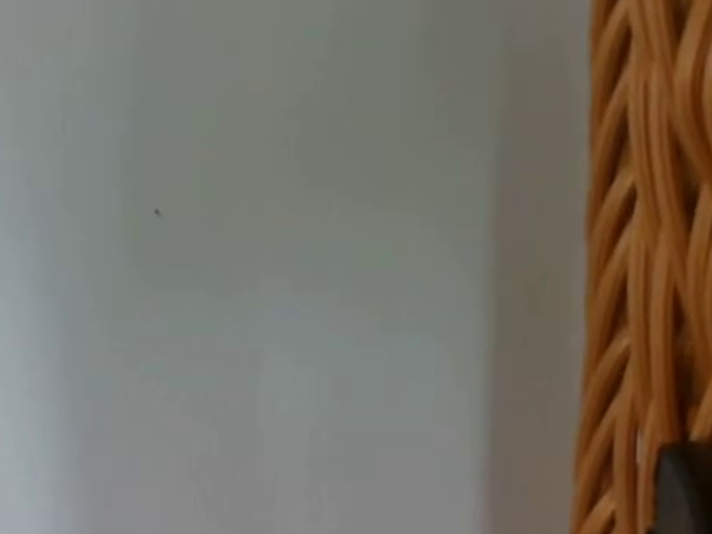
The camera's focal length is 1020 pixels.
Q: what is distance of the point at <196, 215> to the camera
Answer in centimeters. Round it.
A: 21 centimeters.
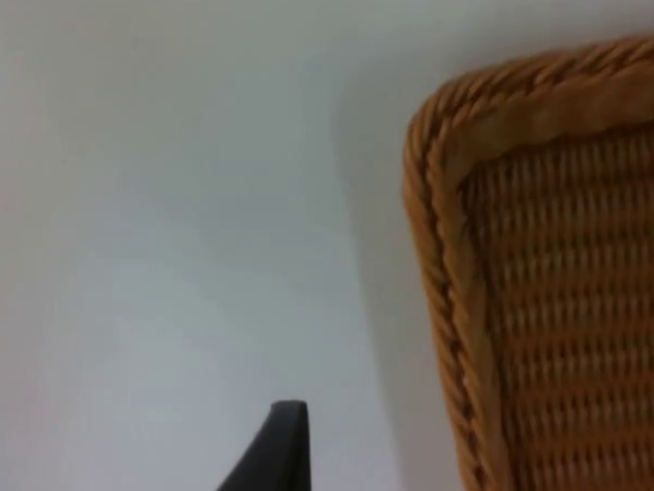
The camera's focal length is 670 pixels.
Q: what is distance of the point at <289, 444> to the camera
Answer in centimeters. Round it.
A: 13 centimeters.
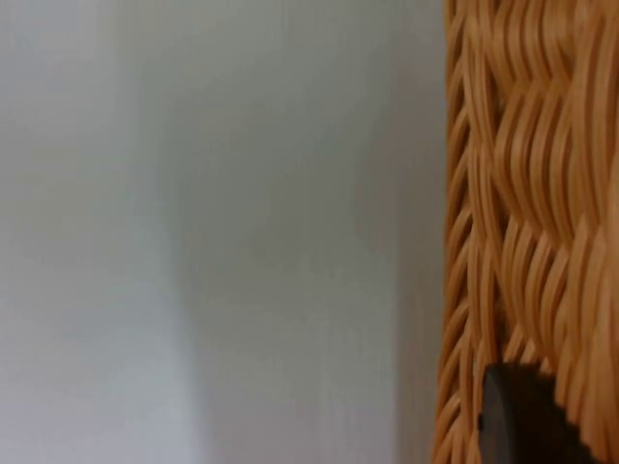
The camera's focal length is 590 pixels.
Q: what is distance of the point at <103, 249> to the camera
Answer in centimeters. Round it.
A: 17 centimeters.
